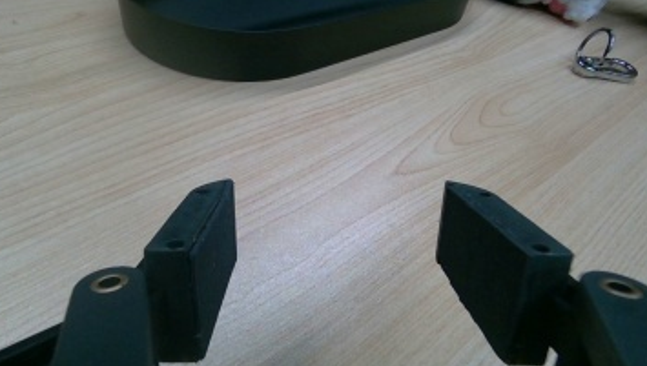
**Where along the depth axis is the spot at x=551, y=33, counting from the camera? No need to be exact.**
35 cm or so.

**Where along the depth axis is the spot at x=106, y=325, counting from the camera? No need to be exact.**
5 cm or so.

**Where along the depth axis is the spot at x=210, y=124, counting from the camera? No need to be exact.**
20 cm or so.

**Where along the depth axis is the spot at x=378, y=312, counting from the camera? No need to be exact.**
14 cm or so.

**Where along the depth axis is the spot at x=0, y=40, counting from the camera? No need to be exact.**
22 cm or so.

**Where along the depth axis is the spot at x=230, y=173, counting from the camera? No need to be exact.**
18 cm or so.

